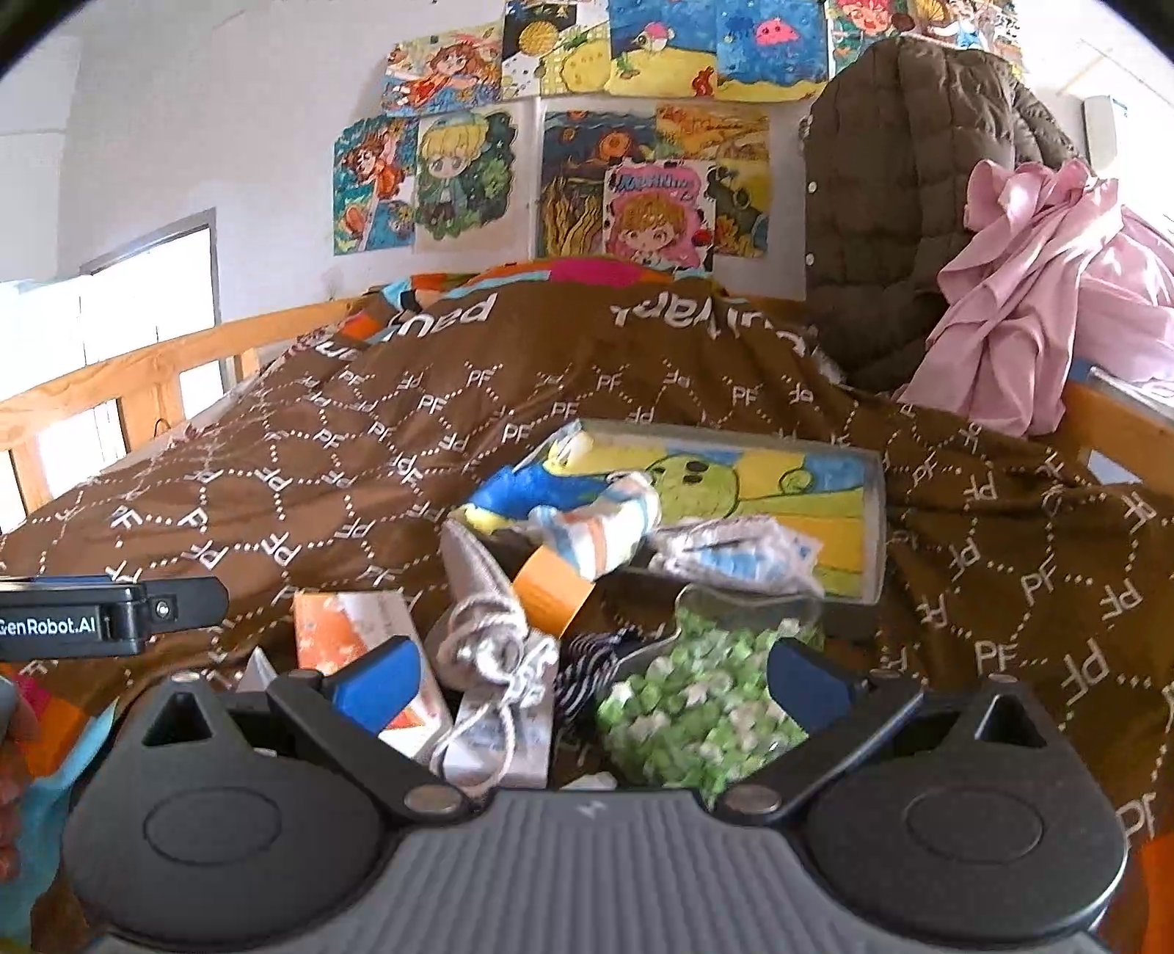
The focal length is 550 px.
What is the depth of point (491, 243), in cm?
115.6
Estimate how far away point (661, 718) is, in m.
0.25
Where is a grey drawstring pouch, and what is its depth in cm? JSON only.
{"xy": [481, 588], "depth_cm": 28.6}
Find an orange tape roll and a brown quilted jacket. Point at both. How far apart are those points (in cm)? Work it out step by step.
Orange tape roll: pixel (551, 595), depth ≈ 29.9 cm
Brown quilted jacket: pixel (896, 205), depth ≈ 64.2 cm
Gap in the image plane ≈ 70.4 cm
Depth gap = 64.2 − 29.9 = 34.3 cm
Straight-line distance = √(gap in the image plane² + depth gap²) = √(70.4² + 34.3²) = 78.3 cm
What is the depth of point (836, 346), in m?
0.79
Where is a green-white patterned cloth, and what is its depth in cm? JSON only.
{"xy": [690, 705], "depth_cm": 25.6}
